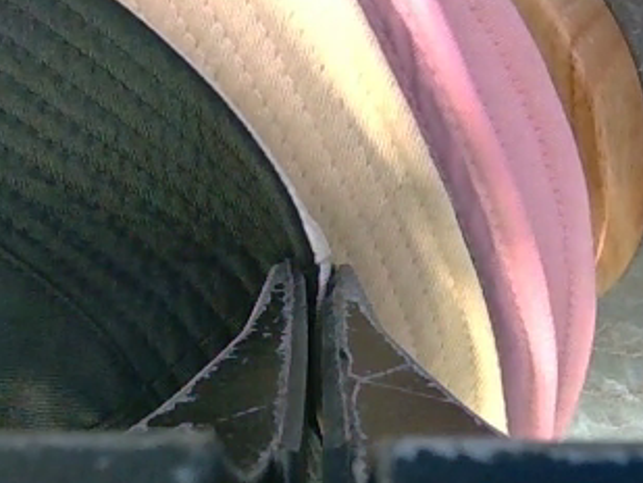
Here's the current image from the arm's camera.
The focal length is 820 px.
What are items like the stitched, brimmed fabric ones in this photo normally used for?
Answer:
Wearing on the head
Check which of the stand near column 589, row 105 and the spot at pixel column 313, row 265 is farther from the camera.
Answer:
The stand near column 589, row 105
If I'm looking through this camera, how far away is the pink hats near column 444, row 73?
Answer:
5.1 inches
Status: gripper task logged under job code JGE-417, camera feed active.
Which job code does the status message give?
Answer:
JGE-417
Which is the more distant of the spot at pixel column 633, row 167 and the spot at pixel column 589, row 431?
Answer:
The spot at pixel column 589, row 431
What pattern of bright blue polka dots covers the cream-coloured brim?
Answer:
The cream-coloured brim has no blue polka dots; it is plain with rows of stitching.
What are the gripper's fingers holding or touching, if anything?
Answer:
The gripper's fingertips are at the edge of the dark hat's brim and appear to be pinching it.
